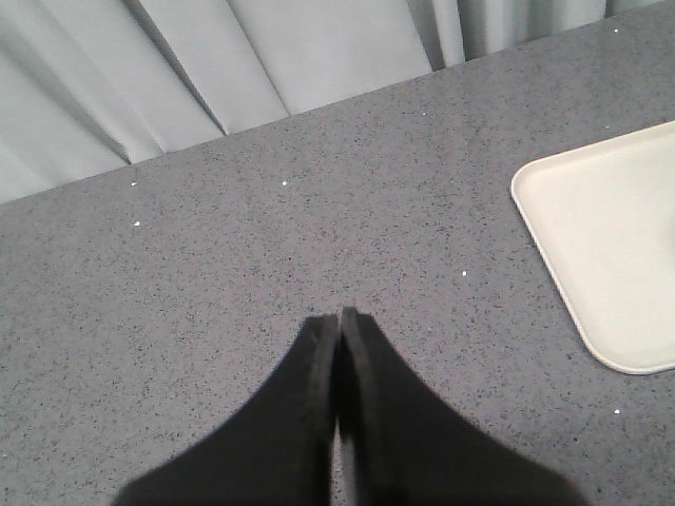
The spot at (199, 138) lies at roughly 69 centimetres from the camera.
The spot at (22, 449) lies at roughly 48 centimetres from the camera.
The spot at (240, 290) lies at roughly 52 centimetres from the camera.
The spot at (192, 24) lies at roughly 55 centimetres from the camera.
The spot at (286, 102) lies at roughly 67 centimetres from the camera.
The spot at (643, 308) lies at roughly 40 centimetres from the camera.
